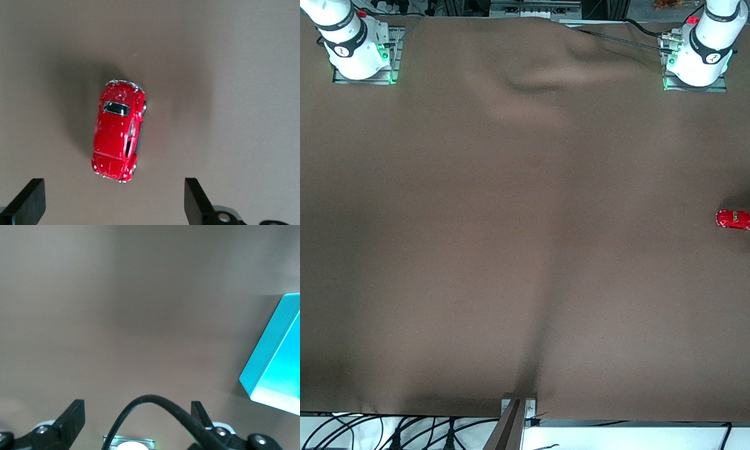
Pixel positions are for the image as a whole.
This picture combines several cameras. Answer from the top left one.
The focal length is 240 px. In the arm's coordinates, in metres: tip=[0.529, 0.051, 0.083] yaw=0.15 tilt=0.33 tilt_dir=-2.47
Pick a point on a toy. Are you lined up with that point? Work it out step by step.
Toy: at (119, 131)
Going straight down, the gripper lands at: (143, 133)
Error right in the picture ≈ -0.015 m
Error up in the picture ≈ 0.015 m
Picture right, in the arm's axes = (cos(yaw), sin(yaw)) = (cos(0.15), sin(0.15)) = (0.989, 0.149)
Picture up, in the arm's axes = (-sin(yaw), cos(yaw)) = (-0.149, 0.989)
Move = error right × picture right + error up × picture up = -0.015 × (0.989, 0.149) + 0.015 × (-0.149, 0.989) = (-0.017, 0.013) m
Target = tip + move = (0.529, 0.051) + (-0.017, 0.013) = (0.512, 0.064) m
Length of the move = √((-0.017)² + 0.013²) = 0.021 m
Lined up (within 0.02 m)? 0.021 ≥ 0.02, so no
